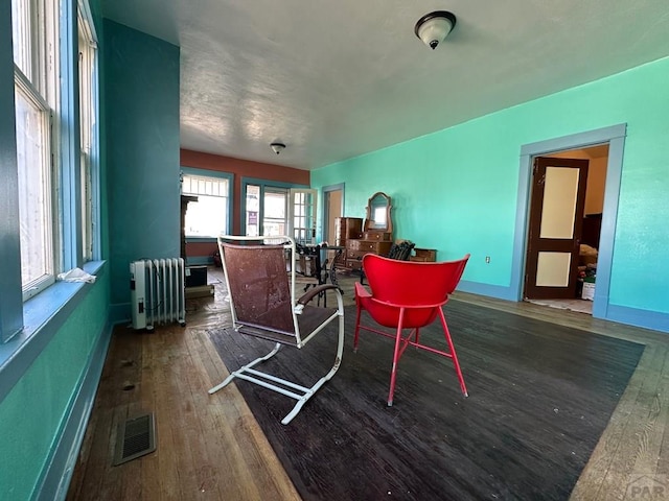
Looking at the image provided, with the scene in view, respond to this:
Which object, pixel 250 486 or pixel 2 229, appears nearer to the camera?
pixel 2 229

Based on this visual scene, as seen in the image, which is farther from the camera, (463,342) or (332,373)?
(463,342)

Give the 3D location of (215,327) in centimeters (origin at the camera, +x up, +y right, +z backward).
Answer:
(-75, -116, -271)

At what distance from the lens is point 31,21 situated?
1169mm

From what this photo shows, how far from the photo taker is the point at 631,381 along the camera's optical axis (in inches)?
74.0

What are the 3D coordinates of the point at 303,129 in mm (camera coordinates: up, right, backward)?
(2221, -567, -5117)

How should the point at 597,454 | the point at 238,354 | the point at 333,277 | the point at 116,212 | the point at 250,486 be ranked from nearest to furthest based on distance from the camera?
1. the point at 250,486
2. the point at 597,454
3. the point at 238,354
4. the point at 116,212
5. the point at 333,277

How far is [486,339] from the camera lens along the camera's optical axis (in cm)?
258

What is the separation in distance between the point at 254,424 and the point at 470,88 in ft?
13.5

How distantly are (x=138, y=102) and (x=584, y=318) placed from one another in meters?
5.35

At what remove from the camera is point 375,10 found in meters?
2.25

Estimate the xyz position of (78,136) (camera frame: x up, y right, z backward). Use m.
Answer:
(0.64, -1.43, -1.56)

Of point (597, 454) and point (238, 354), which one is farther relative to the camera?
point (238, 354)

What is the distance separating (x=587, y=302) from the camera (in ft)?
13.5

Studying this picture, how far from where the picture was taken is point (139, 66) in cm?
266

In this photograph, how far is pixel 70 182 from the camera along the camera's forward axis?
1.48 m

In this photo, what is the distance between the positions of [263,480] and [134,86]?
3327 mm

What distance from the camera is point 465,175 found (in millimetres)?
4605

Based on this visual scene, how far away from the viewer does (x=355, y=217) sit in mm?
6754

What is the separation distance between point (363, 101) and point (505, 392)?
12.4 feet

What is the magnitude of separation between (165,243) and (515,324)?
383 centimetres

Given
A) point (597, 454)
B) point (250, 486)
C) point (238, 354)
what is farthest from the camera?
point (238, 354)

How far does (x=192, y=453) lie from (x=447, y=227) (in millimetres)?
4724
